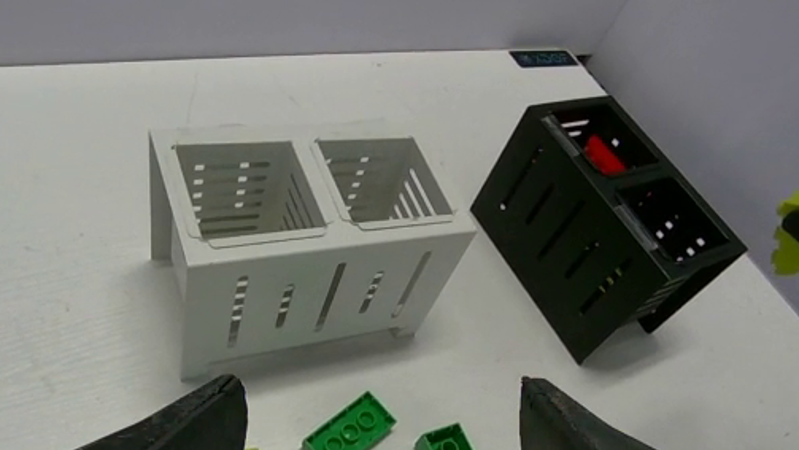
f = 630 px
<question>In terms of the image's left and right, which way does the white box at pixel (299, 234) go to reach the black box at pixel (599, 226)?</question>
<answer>Right</answer>
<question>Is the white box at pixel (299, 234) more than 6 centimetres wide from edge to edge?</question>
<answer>Yes</answer>
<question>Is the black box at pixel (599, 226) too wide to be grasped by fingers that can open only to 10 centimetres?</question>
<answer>Yes</answer>
